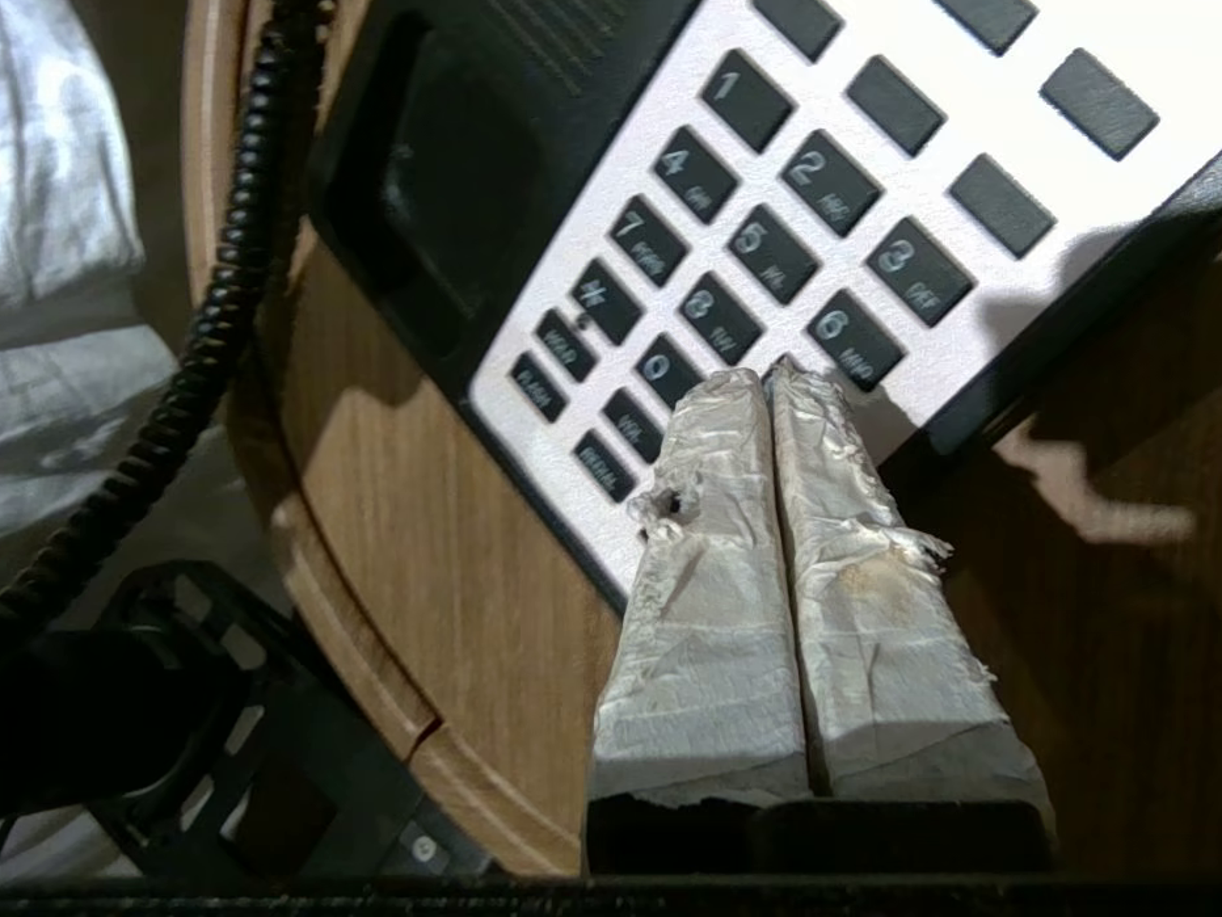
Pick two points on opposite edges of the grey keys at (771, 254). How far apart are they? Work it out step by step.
Real size ≈ 1.5 cm
Edge pixels: (742, 224), (802, 285)
Size in the image = √((802 − 742)² + (285 − 224)²) = 86 px
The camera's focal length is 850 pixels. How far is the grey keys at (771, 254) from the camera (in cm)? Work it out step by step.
Distance = focal length × real size / size in the image = 850 × 1.5 / 86 = 14.8 cm
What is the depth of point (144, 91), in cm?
36.6
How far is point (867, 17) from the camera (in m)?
0.131
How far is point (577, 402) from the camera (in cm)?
18.1
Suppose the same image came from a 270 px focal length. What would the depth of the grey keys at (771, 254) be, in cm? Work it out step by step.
Distance = focal length × real size / size in the image = 270 × 1.5 / 86 = 4.7 cm
